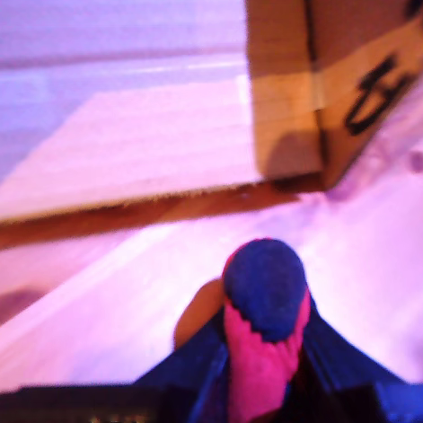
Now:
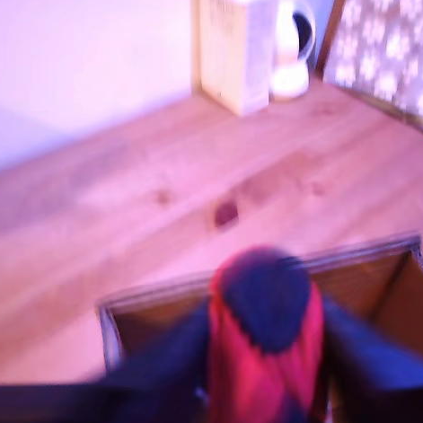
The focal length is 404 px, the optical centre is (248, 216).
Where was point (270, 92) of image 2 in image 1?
out of view
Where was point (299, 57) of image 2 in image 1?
out of view
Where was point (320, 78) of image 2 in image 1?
out of view
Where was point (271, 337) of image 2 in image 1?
moved
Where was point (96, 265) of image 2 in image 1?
out of view
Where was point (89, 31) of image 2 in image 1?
out of view
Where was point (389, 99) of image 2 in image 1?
out of view
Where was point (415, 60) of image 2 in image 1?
out of view
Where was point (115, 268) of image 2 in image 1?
out of view
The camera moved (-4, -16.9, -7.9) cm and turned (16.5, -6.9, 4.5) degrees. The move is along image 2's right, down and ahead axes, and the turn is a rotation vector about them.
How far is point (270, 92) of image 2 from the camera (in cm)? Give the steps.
Same point in image 1: out of view, so can't triangulate
Depth ≈ 57.2 cm
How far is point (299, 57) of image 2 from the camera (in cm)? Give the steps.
Same point in image 1: out of view, so can't triangulate
Depth ≈ 56.4 cm
